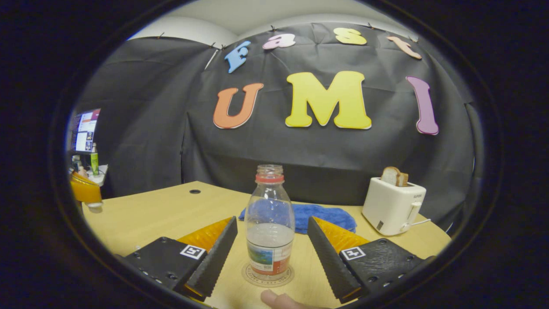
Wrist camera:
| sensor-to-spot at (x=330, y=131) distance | 21.1 inches. |
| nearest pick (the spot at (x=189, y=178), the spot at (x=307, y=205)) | The spot at (x=307, y=205). |
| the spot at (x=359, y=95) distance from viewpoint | 18.0 inches. |
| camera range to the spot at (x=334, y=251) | 2.6 inches. |
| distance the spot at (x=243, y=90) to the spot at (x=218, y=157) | 20.0 inches. |
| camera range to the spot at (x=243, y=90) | 31.3 inches. |
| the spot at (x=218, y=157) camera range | 32.4 inches. |
